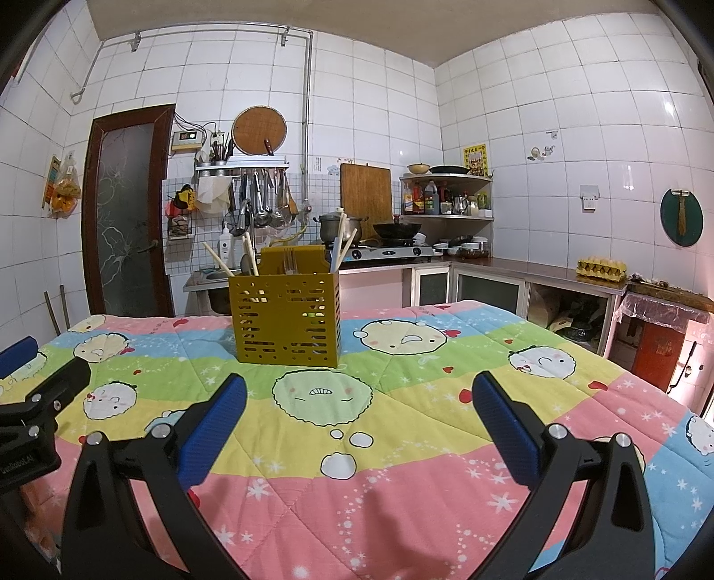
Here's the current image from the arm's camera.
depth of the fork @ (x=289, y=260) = 42.0 cm
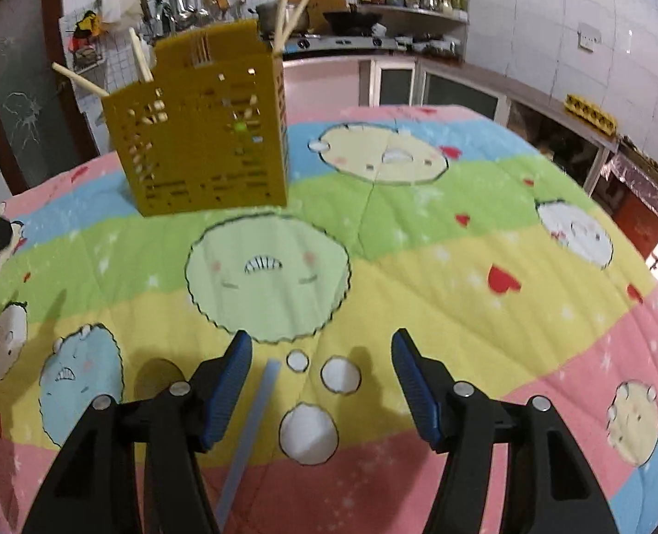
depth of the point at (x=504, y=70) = 120.2 cm
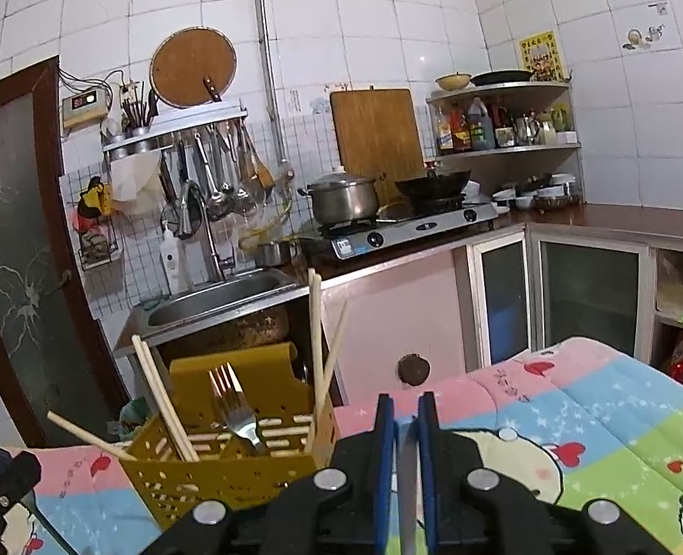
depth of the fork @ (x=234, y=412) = 27.5 cm
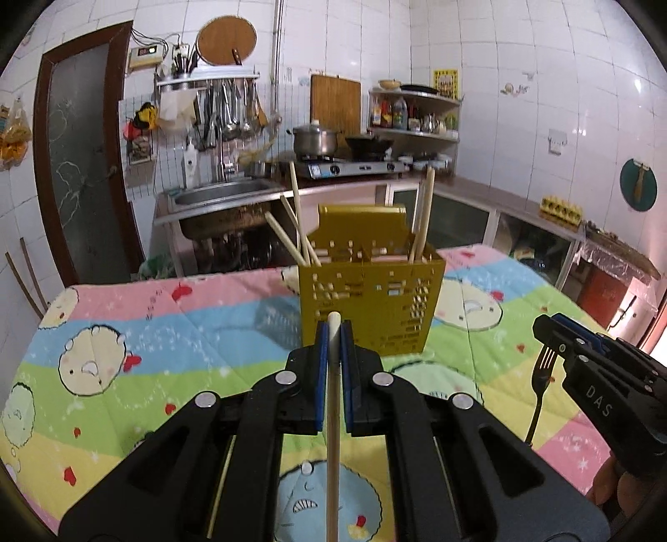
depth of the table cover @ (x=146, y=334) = 29.1 cm
